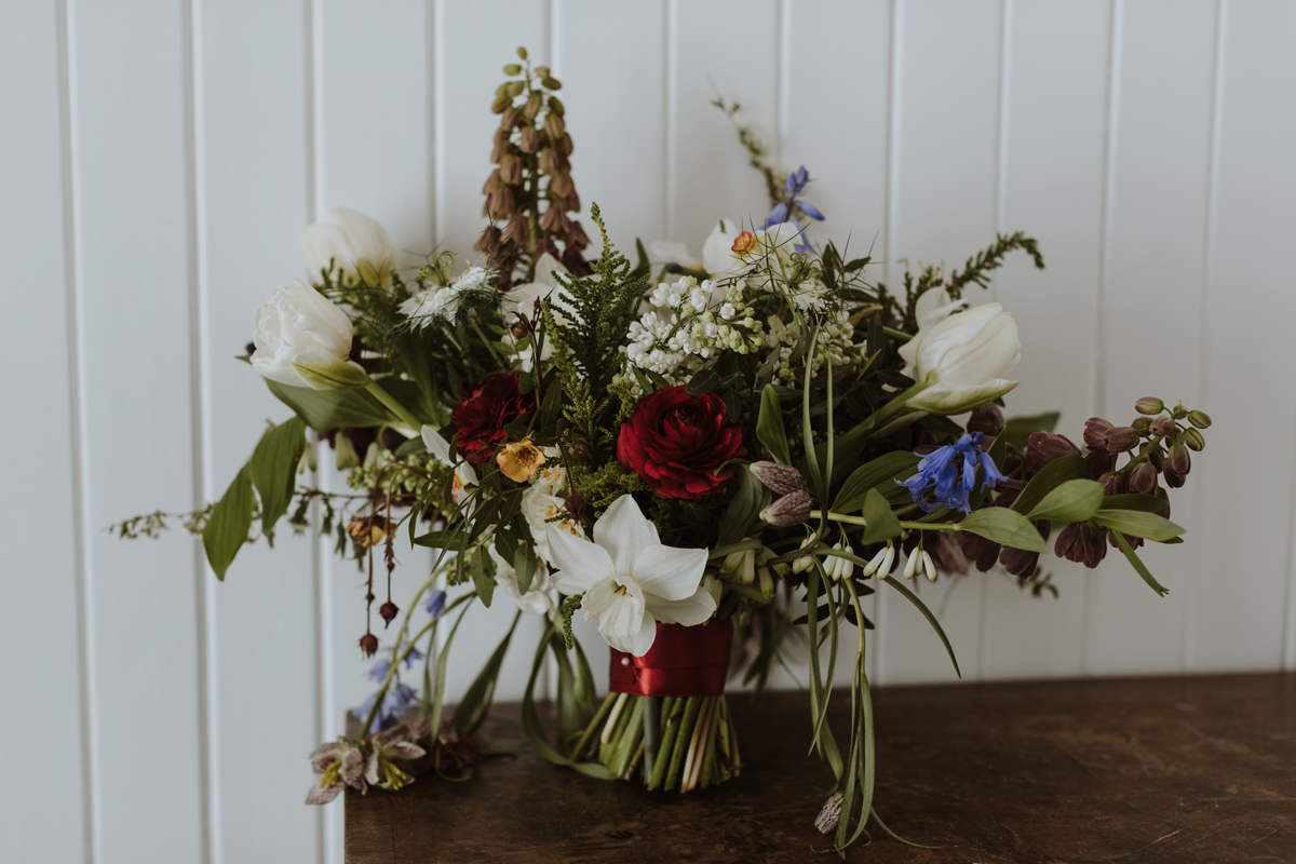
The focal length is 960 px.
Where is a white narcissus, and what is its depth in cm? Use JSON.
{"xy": [631, 578], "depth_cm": 46.3}
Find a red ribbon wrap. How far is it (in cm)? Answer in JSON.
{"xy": [675, 662], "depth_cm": 52.7}
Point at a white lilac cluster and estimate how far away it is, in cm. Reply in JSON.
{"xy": [692, 326], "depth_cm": 46.5}
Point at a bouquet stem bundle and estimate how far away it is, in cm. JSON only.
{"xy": [665, 740], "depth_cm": 55.6}
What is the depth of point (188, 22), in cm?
64.6
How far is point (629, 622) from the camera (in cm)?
45.8
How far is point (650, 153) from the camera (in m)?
0.69
